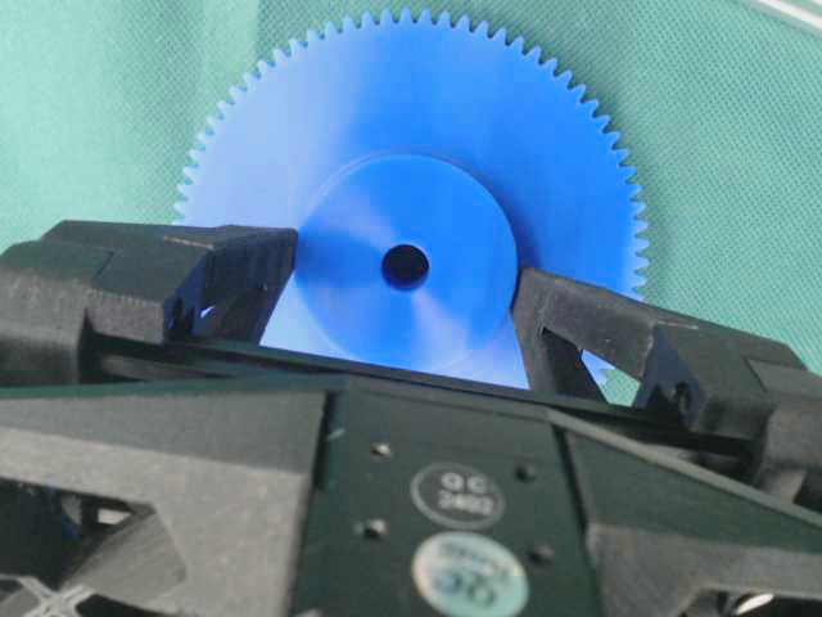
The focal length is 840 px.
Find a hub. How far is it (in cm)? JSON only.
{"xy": [405, 265], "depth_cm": 19.2}
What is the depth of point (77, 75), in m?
0.187
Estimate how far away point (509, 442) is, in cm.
9.5
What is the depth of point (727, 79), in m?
0.178
